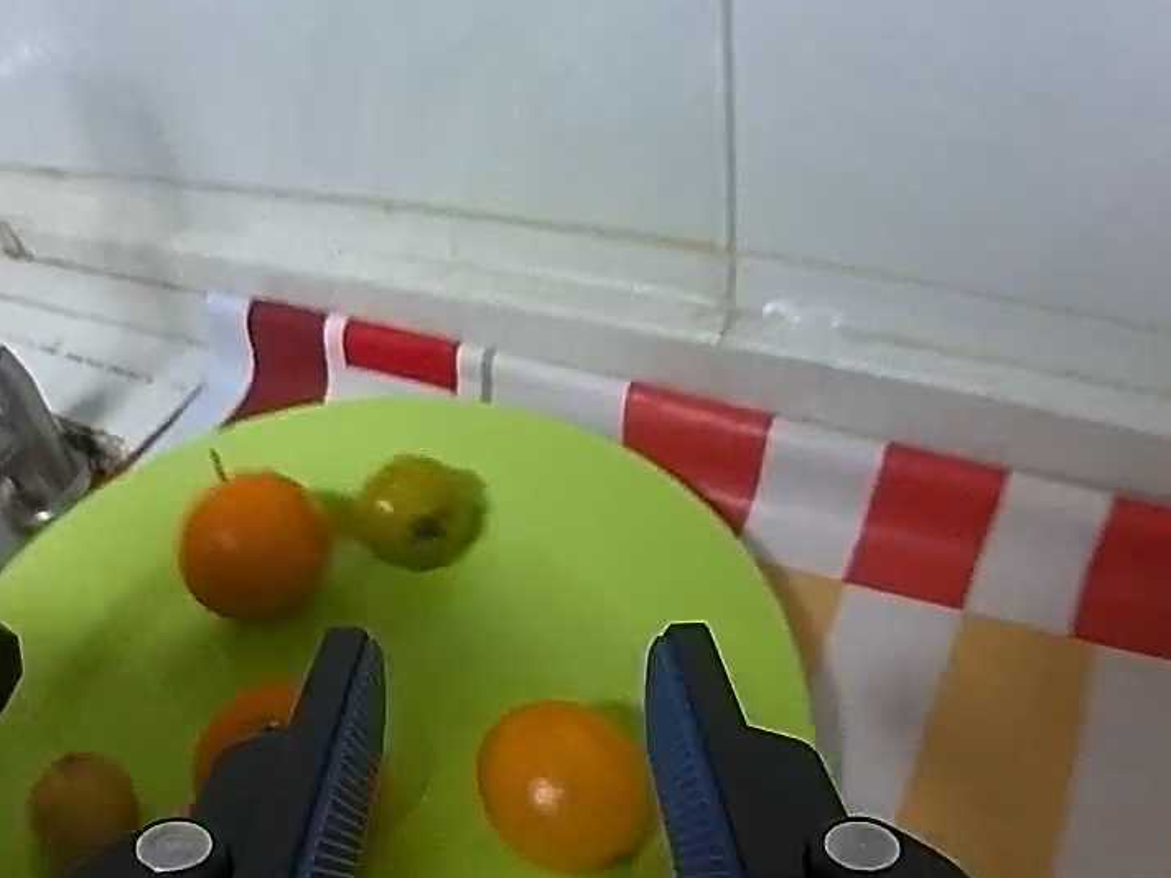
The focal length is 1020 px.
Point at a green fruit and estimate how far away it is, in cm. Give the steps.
Position in the image: (412, 516)
Edges: (359, 492), (476, 534)
Size in pixels = sqrt((476 - 359)^2 + (534 - 492)^2) = 124 px
Real size: about 3.3 cm
Depth = focal length * real size / size in pixels = 1020 * 3.3 / 124 = 27.1 cm
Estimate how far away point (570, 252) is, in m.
0.29
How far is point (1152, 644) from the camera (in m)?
0.22
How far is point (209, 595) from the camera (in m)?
0.24
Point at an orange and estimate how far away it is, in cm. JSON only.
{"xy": [567, 791], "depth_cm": 18.4}
